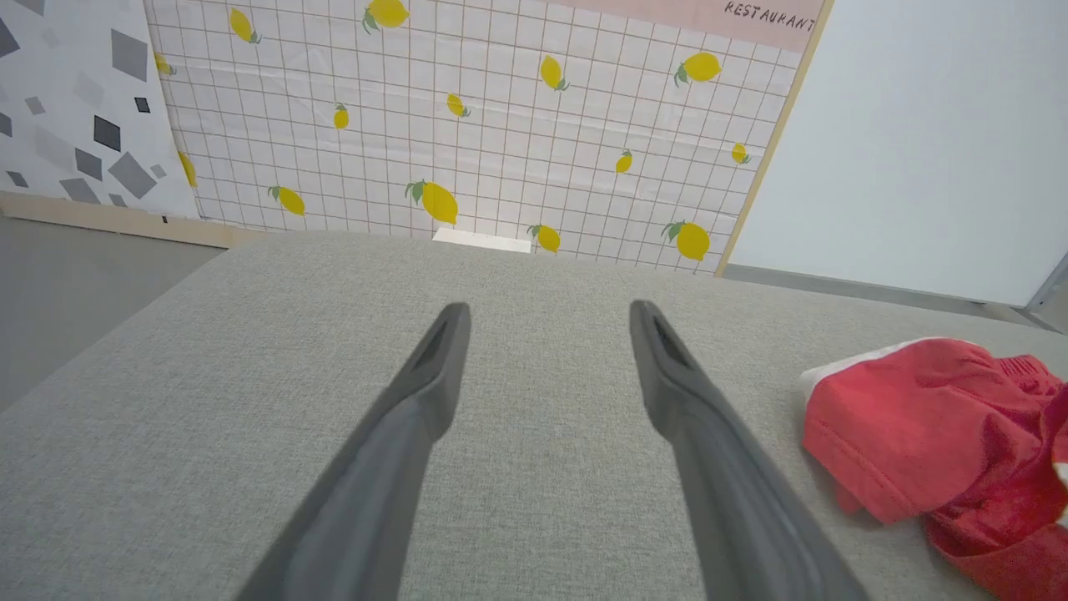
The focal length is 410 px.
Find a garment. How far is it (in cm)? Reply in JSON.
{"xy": [934, 417], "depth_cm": 21.9}
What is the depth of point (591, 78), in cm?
80.8
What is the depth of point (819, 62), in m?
0.916
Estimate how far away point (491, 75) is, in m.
0.810
